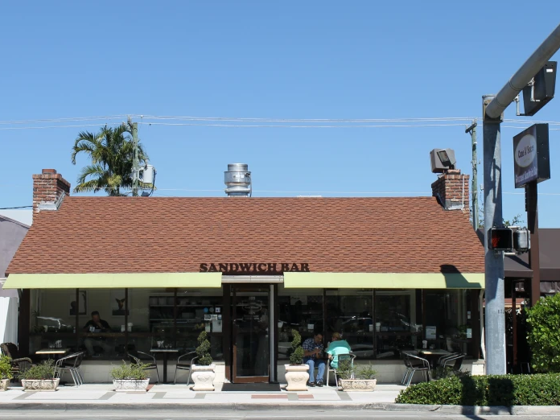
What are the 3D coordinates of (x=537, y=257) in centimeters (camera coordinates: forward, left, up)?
(1733, -606, -113)

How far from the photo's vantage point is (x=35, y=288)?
661 inches

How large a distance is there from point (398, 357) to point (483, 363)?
6.46 feet

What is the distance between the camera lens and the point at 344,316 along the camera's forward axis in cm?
1788

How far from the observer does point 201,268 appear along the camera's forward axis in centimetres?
1712

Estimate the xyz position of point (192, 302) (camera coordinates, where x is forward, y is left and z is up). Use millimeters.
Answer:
(17728, 2115, -2232)

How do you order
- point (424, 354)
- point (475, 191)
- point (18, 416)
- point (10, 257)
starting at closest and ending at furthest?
point (18, 416), point (424, 354), point (10, 257), point (475, 191)

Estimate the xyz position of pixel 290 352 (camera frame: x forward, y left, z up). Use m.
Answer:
(17.47, -0.26, -3.39)

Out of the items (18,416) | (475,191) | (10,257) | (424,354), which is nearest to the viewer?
(18,416)

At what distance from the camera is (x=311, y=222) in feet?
64.1

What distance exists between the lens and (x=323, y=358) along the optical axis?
57.3 feet

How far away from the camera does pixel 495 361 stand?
13207 mm

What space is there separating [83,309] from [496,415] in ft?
32.5

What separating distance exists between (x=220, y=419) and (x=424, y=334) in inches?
261

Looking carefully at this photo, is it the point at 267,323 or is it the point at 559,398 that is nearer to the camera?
the point at 559,398

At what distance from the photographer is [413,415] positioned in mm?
13262

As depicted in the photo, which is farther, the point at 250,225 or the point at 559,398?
the point at 250,225

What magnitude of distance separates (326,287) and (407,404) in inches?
147

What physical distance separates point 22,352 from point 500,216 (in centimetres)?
1126

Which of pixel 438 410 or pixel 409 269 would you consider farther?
pixel 409 269

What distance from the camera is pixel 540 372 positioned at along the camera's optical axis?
15.6 metres

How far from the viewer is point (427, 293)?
1790 centimetres

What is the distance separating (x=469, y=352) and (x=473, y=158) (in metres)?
18.1
